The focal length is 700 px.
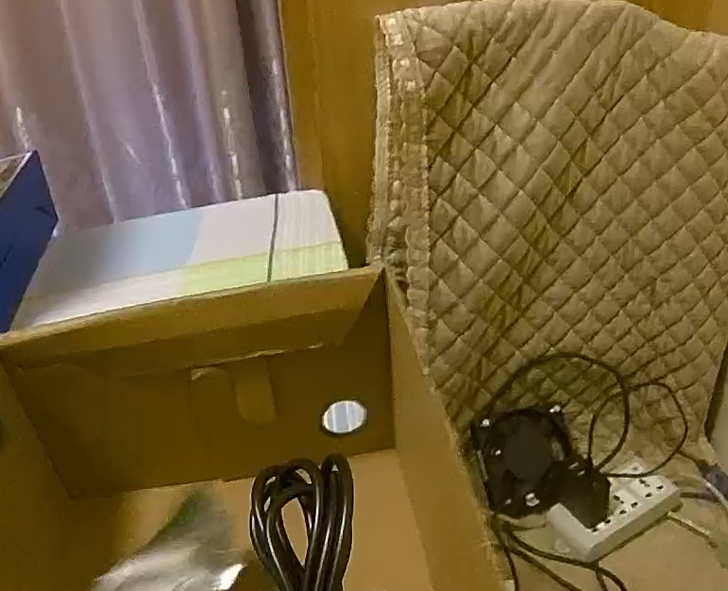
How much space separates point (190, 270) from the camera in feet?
1.997

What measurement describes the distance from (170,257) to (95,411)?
28.7 cm

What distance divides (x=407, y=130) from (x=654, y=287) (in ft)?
1.057

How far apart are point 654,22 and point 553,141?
0.165m

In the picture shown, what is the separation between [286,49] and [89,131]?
3.222ft

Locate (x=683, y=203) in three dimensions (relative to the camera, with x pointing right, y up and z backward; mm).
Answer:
(330, 108, -685)

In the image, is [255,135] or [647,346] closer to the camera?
[647,346]

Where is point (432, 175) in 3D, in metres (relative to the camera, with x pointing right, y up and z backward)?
(0.064, 0.114, -0.654)

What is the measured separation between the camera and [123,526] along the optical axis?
378mm

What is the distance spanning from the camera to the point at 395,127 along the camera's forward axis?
654 mm

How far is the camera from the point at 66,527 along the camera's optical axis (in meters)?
0.372

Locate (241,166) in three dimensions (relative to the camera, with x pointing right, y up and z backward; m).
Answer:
(-0.260, 0.285, -1.506)

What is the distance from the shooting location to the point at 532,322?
0.735 meters

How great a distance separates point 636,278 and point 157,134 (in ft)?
3.606

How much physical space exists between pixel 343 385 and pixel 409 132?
319 millimetres

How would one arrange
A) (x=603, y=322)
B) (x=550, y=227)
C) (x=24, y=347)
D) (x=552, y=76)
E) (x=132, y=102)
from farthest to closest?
1. (x=132, y=102)
2. (x=603, y=322)
3. (x=550, y=227)
4. (x=552, y=76)
5. (x=24, y=347)

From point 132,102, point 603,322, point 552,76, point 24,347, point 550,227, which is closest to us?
point 24,347

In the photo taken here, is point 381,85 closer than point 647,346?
Yes

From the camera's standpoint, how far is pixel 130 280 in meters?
0.603

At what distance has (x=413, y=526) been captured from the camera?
0.370 m

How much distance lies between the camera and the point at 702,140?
25.84 inches

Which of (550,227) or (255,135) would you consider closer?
(550,227)

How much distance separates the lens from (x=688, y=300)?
0.737 metres
